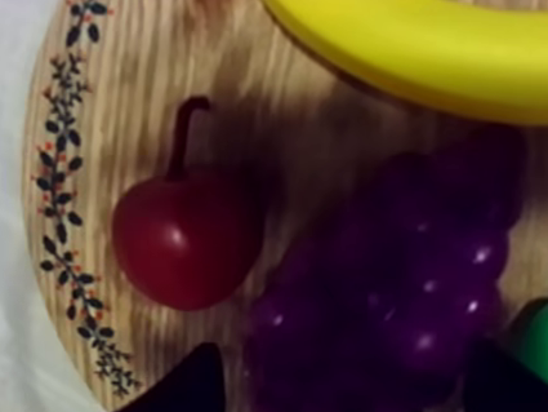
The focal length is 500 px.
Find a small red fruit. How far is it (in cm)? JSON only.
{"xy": [187, 221], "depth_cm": 14.7}
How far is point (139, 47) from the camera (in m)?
0.174
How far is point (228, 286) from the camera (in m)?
0.160
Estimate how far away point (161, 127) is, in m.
0.182
